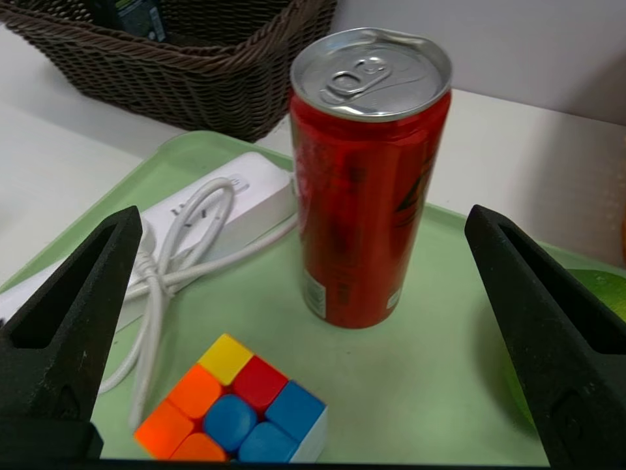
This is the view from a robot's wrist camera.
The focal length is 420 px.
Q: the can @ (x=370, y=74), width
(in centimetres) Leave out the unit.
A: 5.1
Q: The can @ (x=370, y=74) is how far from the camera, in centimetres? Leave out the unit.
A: 14.4
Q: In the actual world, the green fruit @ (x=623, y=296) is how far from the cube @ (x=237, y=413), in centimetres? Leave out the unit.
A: 16.6
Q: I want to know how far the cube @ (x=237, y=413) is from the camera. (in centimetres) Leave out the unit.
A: 16.7
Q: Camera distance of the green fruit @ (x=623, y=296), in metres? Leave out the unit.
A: 0.175
